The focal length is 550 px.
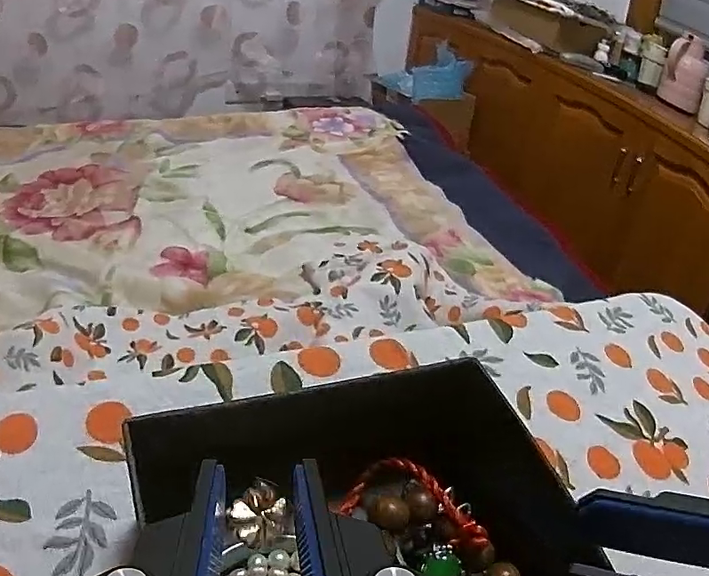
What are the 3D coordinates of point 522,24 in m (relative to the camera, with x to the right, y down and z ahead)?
(0.584, -0.870, 1.608)

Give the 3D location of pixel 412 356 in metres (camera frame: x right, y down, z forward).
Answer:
(0.031, 0.035, 0.283)

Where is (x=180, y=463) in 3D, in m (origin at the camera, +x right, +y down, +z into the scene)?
(-0.054, 0.056, 0.161)

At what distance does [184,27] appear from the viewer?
5.601 feet

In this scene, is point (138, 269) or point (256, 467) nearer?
point (256, 467)

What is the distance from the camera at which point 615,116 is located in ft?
4.509

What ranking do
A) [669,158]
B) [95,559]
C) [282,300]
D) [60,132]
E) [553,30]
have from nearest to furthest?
[95,559], [282,300], [60,132], [669,158], [553,30]

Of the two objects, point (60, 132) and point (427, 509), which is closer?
point (427, 509)

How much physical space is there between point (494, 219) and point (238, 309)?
590 mm

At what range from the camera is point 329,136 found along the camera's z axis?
4.085 ft

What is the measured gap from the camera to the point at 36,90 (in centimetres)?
157.0

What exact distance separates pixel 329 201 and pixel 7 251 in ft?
1.865

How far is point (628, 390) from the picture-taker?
0.297 metres

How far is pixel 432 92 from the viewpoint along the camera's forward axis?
5.863 feet

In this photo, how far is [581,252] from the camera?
157.8cm

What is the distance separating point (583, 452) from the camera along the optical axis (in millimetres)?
252

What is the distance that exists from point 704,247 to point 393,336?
4.156 feet

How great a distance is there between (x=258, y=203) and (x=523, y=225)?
1.702 ft

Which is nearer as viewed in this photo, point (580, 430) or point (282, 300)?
point (580, 430)

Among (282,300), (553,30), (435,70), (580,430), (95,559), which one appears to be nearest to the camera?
(95,559)

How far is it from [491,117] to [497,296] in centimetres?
117.9

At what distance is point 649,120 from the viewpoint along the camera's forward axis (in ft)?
4.199

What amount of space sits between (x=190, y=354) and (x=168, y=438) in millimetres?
463
